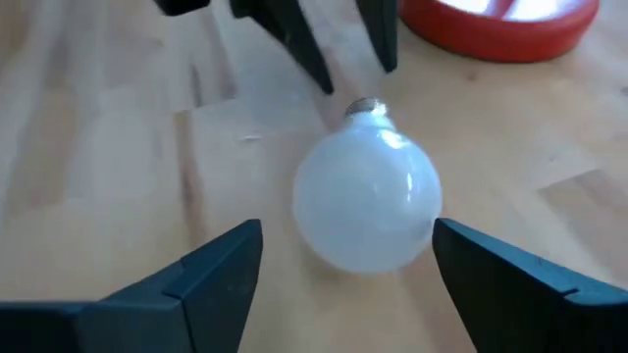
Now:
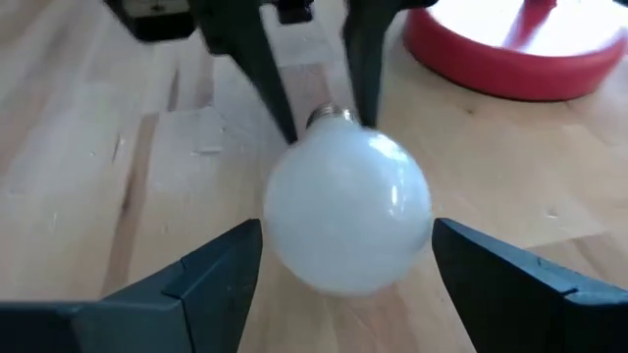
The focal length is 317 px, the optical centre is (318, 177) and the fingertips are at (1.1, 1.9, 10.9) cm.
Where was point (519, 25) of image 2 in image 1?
out of view
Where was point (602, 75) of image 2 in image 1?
[581, 32]
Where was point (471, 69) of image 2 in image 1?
[464, 38]
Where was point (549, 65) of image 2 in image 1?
[533, 29]
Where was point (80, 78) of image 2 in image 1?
[98, 83]
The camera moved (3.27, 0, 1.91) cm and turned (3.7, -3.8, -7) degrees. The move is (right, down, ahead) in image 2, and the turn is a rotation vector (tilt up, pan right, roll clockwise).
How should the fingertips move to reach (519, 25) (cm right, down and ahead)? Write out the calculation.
Match in image 1: out of view, so can't triangulate
Depth by eye: about 21.1 cm
Right of the camera: about 13.6 cm
Down from the camera: about -10.2 cm
From the fingertips = (right, down, depth) - fingertips = (13.6, -10.2, 21.1) - (1.1, 1.9, 10.9) = (12.5, -12.1, 10.2) cm
Between the fingers? no
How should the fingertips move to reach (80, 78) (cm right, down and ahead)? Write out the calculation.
Match in image 1: (98, 83)
Lens distortion: small
Corrected for the turn = (98, 83) rotated by (-3.7, 3.8, 7) degrees = (142, 85)
Shift in x = 142 - 80 = 62 px
Pixels from centre = 142 - 318 = -176 px
Depth = (focal length * move right - pixels from centre * move ahead) / shift = (317 * 3.27 - (-176) * 1.91) / 62 = (1036.59 - (-336.16)) / 62 = 1372.75 / 62 = 22.1 cm
Right of the camera: about -16.7 cm
Down from the camera: about -6.9 cm
From the fingertips = (right, down, depth) - fingertips = (-16.7, -6.9, 22.1) - (1.1, 1.9, 10.9) = (-17.8, -8.8, 11.2) cm
Between the fingers? no
